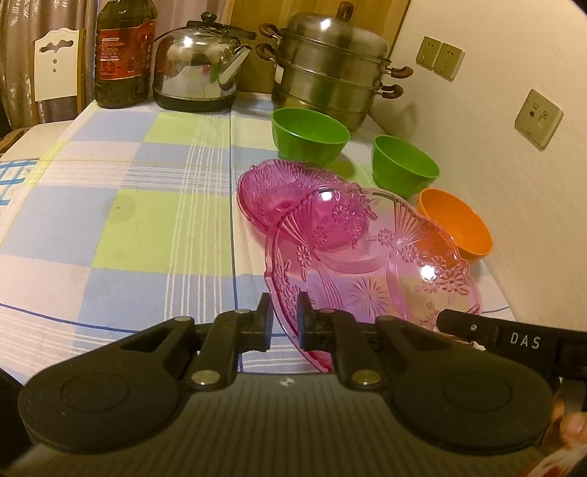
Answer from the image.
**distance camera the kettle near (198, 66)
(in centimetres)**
Close to 53.0 cm.

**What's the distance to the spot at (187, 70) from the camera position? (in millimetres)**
Close to 530 mm.

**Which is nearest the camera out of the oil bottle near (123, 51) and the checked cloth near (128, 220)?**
Going with the checked cloth.

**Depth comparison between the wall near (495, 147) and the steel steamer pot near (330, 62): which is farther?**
My answer is the steel steamer pot.

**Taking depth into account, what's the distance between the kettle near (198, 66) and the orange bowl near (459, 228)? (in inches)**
roughly 25.6 in

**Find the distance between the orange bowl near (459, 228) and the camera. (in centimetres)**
Close to 42.7 cm.

